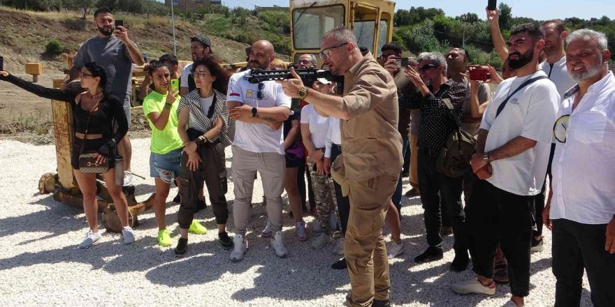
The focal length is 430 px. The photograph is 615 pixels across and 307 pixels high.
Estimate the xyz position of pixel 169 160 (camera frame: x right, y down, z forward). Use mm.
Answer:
(-1484, 71, 4637)

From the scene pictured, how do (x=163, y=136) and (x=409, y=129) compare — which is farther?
(x=409, y=129)

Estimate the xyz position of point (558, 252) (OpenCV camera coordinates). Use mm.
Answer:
(1506, 594, 2592)

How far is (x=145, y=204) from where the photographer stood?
541 centimetres

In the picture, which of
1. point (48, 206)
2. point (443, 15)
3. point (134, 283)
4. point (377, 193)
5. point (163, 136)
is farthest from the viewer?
point (443, 15)

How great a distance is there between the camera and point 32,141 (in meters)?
9.34

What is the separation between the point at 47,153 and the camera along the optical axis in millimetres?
8430

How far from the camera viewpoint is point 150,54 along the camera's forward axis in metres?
31.0

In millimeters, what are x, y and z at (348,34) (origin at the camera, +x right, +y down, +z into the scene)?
(273, -795, 2877)

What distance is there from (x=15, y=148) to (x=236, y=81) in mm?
6998

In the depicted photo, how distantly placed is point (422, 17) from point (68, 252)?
5742cm

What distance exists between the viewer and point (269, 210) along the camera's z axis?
4348mm

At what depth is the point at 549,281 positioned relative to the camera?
3.70m

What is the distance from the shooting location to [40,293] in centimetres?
356

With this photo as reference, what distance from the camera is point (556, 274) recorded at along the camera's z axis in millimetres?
2639

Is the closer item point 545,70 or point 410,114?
point 545,70

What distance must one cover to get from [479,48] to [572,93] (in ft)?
156

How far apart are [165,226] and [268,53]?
2.17 m

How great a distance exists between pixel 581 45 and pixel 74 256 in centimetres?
458

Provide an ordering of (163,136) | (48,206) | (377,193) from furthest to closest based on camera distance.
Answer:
(48,206), (163,136), (377,193)

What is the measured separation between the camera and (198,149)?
4234mm

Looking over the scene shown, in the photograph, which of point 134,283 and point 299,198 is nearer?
point 134,283

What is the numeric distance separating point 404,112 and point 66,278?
13.7ft
